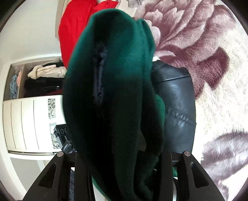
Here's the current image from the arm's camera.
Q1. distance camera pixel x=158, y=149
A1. Roughly 2.7 inches.

